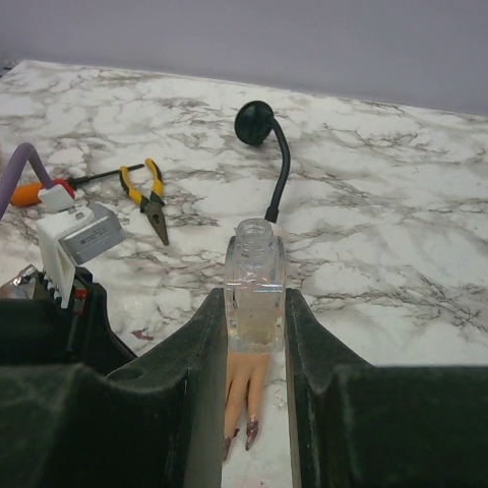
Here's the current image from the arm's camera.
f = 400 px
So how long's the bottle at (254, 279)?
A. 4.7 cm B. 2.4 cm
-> A
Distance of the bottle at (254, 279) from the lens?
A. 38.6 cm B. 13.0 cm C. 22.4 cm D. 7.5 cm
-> B
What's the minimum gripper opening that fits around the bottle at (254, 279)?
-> 1.9 cm.
